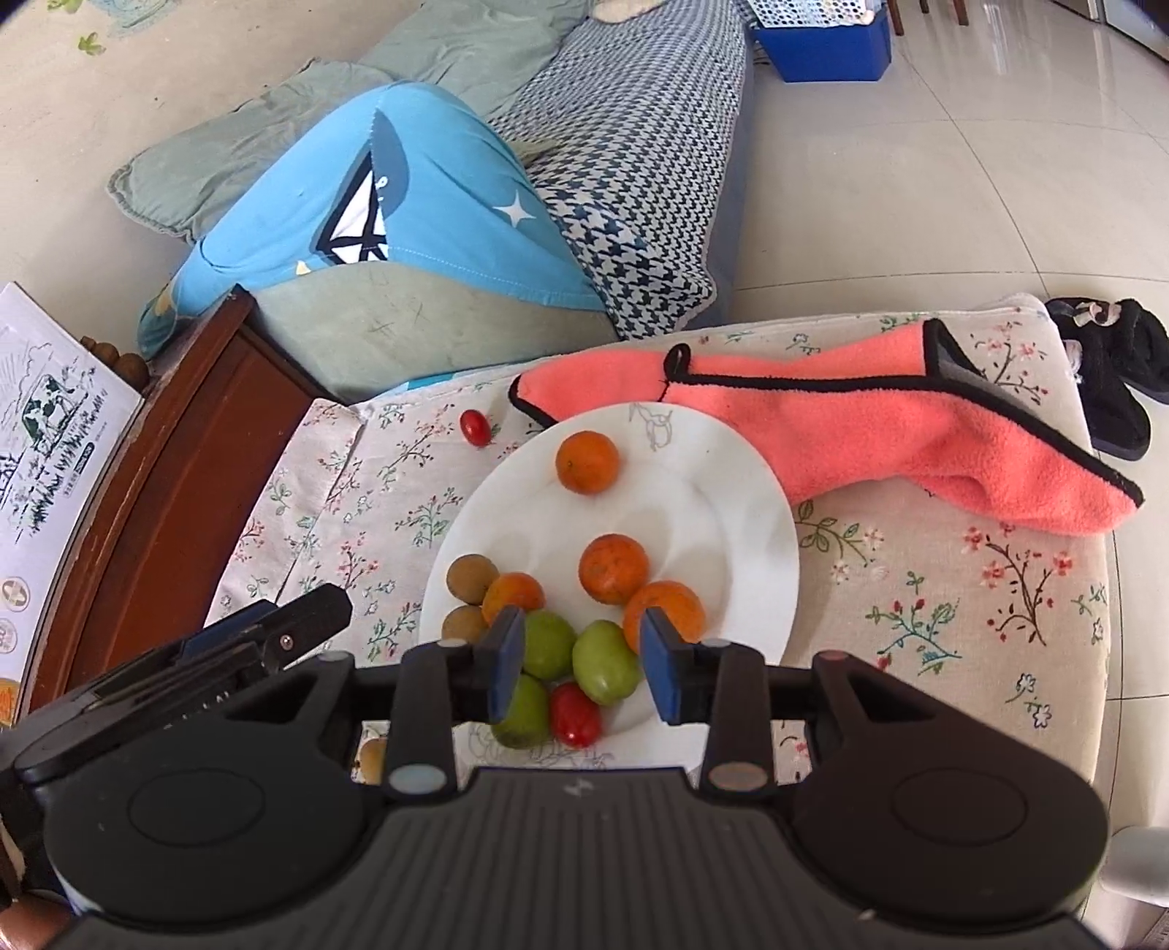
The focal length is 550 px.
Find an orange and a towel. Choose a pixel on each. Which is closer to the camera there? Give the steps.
Orange: at (614, 565), depth ≈ 23.0 cm
Towel: at (895, 403), depth ≈ 18.5 cm
Depths: 18.5 < 23.0
Closer to the camera: towel
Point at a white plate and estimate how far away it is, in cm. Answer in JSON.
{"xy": [700, 499], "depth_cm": 24.8}
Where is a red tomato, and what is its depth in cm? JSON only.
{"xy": [574, 714], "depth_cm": 21.0}
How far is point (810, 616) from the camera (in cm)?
20.8
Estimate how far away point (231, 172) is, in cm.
56.3
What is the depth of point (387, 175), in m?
0.291
